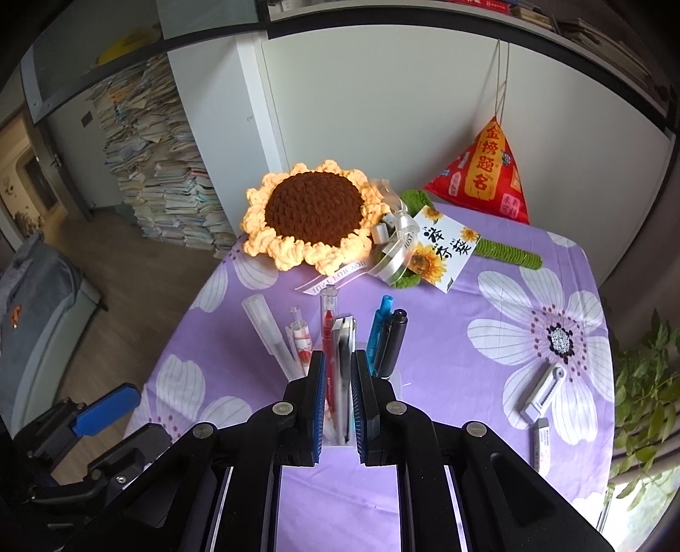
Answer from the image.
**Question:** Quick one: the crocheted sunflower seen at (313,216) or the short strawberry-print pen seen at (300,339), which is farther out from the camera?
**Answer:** The crocheted sunflower

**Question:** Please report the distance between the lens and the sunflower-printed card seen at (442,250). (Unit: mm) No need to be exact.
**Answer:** 301 mm

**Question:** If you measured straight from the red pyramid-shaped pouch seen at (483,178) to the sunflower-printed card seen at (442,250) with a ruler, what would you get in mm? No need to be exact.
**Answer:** 218 mm

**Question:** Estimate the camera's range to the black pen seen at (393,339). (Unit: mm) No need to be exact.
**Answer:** 141 mm

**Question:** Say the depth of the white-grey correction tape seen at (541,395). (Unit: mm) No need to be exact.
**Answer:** 192 mm

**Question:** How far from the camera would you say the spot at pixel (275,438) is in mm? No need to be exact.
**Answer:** 65 mm

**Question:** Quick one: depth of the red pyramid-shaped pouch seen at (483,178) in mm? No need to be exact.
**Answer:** 387 mm

